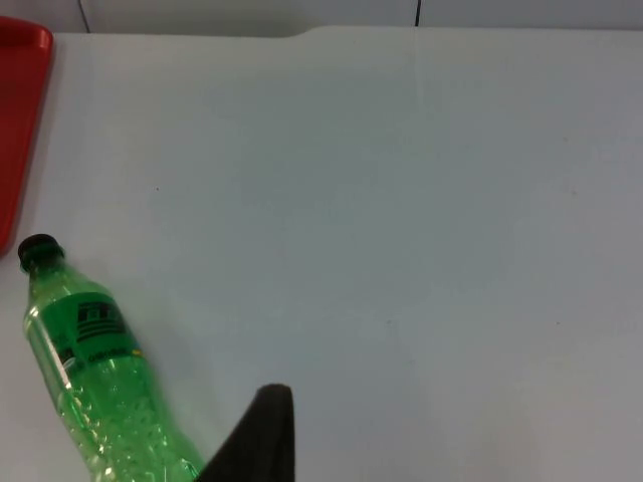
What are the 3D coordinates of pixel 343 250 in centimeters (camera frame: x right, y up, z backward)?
(1.9, 0.7, -51.1)

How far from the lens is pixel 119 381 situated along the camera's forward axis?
1.239 feet

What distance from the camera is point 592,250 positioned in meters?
0.51

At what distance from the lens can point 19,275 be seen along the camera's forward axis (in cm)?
49.6

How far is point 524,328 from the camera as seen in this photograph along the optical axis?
0.46 m

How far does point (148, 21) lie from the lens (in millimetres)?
749

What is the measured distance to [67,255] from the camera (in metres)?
0.51

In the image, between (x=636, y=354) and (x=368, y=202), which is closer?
(x=636, y=354)

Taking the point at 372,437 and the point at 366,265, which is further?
the point at 366,265

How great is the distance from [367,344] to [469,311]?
8.5cm

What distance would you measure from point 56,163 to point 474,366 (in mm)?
422

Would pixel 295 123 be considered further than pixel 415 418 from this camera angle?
Yes

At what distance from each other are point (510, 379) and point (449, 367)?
0.139 feet

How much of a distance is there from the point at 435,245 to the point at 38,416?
0.32 metres

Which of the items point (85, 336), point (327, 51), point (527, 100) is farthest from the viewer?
point (327, 51)

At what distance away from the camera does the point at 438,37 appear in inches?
28.44

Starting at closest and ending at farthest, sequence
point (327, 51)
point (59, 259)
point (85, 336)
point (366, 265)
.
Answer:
point (85, 336)
point (59, 259)
point (366, 265)
point (327, 51)

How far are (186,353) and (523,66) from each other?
48.9 centimetres

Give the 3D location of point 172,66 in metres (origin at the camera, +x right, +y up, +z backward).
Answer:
(-0.165, 0.214, -0.687)

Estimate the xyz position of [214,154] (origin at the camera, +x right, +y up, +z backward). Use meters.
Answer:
(-0.102, 0.101, -0.590)

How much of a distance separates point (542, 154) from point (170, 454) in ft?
1.41

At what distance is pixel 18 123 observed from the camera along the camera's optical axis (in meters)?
0.62

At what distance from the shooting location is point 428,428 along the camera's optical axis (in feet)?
1.34
